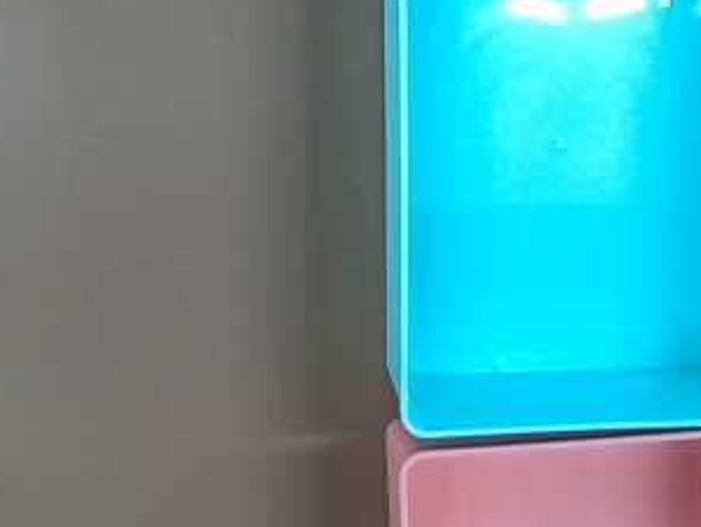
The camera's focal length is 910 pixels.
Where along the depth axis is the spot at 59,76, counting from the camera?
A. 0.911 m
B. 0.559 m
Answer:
B
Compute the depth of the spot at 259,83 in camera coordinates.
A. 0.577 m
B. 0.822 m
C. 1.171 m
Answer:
A
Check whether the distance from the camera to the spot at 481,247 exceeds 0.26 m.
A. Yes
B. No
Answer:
A
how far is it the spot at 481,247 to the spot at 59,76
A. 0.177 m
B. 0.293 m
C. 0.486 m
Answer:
B
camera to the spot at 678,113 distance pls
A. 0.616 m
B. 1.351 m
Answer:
A
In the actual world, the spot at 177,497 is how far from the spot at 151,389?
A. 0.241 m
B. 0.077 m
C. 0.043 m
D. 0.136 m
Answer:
B
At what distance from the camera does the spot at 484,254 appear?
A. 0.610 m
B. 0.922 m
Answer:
A
